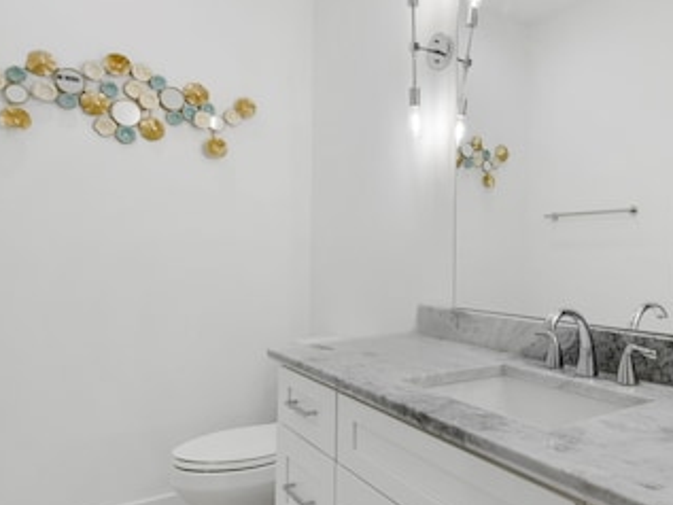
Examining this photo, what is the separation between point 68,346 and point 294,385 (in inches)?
45.5

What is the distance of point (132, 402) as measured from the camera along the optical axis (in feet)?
7.49

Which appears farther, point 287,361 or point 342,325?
point 342,325

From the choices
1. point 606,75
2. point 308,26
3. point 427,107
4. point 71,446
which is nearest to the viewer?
point 606,75

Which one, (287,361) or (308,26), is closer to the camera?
(287,361)

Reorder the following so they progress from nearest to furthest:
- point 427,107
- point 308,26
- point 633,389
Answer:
1. point 633,389
2. point 427,107
3. point 308,26

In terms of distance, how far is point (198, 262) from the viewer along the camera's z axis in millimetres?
2400

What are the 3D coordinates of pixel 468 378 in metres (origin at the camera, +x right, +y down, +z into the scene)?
(0.33, 0.31, 1.27)

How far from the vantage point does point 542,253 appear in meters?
1.46

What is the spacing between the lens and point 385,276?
2.05 meters

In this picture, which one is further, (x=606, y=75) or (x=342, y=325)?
(x=342, y=325)

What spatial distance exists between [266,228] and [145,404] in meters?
0.88

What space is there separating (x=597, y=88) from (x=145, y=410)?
2031 millimetres

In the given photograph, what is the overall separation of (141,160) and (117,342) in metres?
0.73

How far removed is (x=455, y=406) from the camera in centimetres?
90

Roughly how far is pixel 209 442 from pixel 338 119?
1.40 meters

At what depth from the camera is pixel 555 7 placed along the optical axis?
1424 mm

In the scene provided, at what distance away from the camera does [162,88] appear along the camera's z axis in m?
2.31

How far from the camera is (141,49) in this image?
2297mm

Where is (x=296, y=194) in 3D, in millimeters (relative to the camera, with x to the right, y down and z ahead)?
(-161, -273, 2602)

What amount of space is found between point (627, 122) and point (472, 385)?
0.75 metres

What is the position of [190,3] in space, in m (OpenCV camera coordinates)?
(-0.58, -1.04, 2.39)

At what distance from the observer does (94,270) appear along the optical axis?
224 cm
